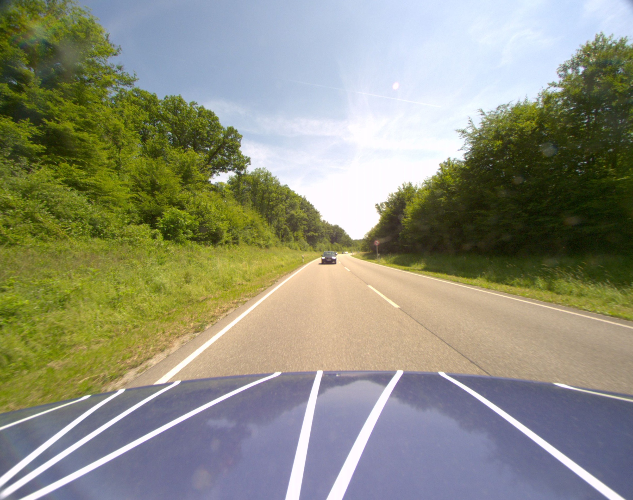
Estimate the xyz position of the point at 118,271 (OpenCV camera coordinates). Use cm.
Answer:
(-731, 81, 890)

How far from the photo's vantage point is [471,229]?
62.3 ft

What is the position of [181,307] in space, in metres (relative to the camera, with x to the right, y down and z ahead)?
(-4.10, 1.73, 7.25)

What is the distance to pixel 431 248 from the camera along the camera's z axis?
32150 mm

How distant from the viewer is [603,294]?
715cm

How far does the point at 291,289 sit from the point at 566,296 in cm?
989

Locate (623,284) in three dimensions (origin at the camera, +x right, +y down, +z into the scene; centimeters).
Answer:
(1035, 117, 779)

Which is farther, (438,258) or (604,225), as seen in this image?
(438,258)

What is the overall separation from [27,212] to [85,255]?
7.02 feet

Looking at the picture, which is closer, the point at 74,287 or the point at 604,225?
the point at 74,287

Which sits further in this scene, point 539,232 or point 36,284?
point 539,232

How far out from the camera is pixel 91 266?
8260 mm

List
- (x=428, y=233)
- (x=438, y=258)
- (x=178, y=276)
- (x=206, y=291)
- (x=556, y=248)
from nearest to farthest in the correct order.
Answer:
(x=206, y=291) < (x=178, y=276) < (x=556, y=248) < (x=438, y=258) < (x=428, y=233)

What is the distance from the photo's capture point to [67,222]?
33.0ft

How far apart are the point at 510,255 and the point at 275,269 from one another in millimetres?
17114

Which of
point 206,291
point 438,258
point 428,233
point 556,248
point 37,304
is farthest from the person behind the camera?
point 428,233

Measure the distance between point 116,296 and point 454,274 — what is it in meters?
16.7

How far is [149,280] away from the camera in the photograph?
351 inches

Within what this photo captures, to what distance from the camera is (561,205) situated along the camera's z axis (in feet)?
41.1

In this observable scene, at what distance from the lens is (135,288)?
798 centimetres

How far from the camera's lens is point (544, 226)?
12363mm

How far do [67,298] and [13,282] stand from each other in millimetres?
1783

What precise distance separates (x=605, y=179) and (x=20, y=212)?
969 inches
